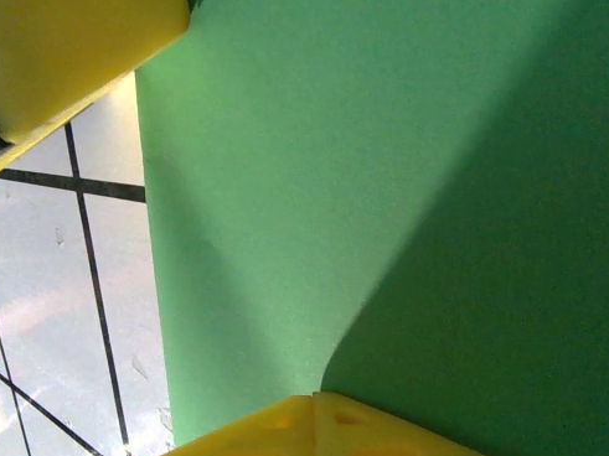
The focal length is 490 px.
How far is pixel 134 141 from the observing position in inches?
4.36

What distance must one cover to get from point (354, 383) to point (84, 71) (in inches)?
2.61

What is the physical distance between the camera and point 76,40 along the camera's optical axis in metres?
0.070

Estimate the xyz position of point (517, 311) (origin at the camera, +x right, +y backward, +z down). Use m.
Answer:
(0.028, -0.064, 0.011)

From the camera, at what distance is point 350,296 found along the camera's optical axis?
8.2 centimetres

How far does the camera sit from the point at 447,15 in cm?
6.1

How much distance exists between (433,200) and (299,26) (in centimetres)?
3.3

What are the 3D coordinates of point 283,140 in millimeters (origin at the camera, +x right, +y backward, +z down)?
(-4, -83, -15)

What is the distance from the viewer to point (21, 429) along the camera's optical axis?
22.9cm

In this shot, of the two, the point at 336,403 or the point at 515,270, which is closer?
the point at 515,270

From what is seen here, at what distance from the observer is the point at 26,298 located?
7.05 inches

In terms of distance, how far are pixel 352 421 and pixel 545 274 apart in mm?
38

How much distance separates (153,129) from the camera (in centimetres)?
10.4

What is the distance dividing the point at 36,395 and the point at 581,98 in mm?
222

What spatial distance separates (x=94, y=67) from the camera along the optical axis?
0.073 m

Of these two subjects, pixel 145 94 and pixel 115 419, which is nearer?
pixel 145 94

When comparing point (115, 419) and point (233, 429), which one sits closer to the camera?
point (233, 429)

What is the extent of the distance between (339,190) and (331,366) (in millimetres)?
33

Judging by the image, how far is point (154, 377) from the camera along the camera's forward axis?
132 mm

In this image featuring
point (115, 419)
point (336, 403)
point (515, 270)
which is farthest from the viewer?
point (115, 419)

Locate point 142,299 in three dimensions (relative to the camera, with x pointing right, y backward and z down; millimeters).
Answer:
(-42, -126, 19)

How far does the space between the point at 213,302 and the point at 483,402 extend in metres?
0.058

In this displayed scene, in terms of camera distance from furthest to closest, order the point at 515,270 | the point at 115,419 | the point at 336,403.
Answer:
1. the point at 115,419
2. the point at 336,403
3. the point at 515,270
